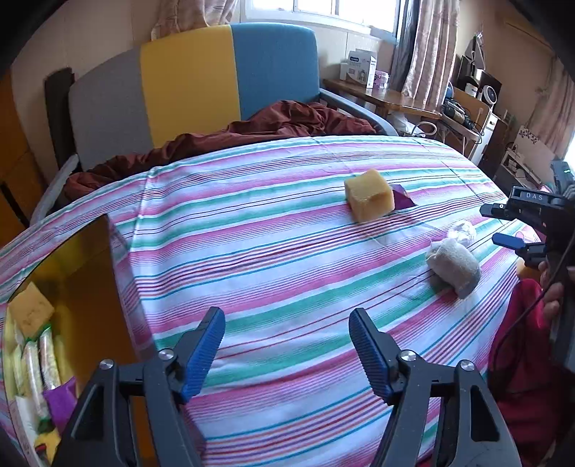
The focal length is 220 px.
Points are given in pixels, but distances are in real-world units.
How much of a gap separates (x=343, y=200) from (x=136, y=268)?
0.295 meters

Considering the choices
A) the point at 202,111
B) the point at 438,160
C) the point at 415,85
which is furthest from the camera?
the point at 415,85

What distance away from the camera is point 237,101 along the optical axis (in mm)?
732

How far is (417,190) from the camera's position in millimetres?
349

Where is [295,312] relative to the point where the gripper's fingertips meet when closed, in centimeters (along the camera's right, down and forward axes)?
(0.9, 2.3, 7.1)

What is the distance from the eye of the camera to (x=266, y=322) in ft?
0.637

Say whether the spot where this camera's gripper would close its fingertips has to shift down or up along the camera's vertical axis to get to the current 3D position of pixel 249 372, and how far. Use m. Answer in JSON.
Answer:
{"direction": "down", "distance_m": 0.067}

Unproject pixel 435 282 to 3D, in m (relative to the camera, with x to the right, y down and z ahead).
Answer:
(0.184, 0.039, 0.225)

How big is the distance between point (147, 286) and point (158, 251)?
0.172 ft

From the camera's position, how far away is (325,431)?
131 millimetres

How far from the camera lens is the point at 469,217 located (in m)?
0.315

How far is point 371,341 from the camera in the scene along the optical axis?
0.288ft

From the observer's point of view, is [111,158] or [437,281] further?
[111,158]

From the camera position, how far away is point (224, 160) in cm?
36.8

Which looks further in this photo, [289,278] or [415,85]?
[415,85]

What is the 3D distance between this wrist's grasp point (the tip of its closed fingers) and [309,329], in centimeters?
7.4

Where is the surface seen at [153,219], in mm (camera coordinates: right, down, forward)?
(-193, -46, 279)

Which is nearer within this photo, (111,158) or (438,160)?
(111,158)

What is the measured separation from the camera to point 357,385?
157 mm

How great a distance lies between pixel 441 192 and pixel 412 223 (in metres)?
0.165

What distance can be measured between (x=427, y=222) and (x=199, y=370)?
351mm

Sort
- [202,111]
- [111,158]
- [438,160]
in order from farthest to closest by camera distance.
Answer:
[202,111]
[438,160]
[111,158]

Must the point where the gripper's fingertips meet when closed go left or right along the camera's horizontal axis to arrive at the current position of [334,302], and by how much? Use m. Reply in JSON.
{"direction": "right", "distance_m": 0.048}

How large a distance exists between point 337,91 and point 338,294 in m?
1.183

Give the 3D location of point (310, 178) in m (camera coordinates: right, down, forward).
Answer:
(0.040, -0.117, 0.342)

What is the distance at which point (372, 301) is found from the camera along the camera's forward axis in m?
0.211

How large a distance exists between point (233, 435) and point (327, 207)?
289 mm
